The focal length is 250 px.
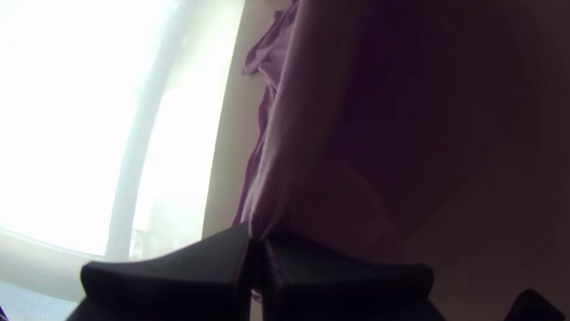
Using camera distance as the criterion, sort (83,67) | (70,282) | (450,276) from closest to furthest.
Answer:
(450,276), (70,282), (83,67)

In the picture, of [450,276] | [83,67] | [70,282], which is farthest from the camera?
[83,67]

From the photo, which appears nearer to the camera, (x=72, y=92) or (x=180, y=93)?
(x=72, y=92)

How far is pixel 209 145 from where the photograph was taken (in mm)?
615

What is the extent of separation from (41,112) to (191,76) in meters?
0.481

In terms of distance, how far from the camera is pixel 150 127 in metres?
0.638

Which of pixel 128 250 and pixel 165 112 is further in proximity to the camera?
pixel 165 112

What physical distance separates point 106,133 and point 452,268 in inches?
29.31

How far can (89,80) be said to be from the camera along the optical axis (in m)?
0.524

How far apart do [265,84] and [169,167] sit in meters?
0.383

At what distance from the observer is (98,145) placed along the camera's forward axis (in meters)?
0.534

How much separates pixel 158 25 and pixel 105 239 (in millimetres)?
684

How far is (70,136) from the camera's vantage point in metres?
0.480

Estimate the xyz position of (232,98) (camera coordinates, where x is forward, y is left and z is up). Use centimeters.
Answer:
(56.3, 11.8, 14.4)

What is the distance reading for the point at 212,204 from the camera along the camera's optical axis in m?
0.499

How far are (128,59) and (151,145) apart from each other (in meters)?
0.280

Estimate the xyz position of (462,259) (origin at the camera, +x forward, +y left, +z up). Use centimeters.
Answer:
(15.2, -14.3, -7.6)

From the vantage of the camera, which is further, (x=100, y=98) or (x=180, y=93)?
(x=180, y=93)

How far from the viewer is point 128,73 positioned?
1.984ft

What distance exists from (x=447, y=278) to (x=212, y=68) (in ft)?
2.694

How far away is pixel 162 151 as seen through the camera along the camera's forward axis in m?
0.643

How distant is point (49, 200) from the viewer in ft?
1.381

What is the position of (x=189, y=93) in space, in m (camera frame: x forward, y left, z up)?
(0.722, 0.290, 0.208)
